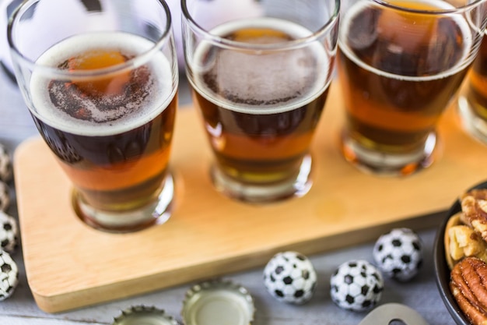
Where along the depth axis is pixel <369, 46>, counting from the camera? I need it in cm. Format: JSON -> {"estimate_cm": 46.9}
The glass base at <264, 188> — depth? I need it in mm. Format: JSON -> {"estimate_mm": 493}
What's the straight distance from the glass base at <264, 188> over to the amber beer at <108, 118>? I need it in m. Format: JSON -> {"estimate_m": 0.096}
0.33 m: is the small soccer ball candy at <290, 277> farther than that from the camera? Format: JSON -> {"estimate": true}
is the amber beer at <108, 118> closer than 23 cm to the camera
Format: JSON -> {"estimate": false}
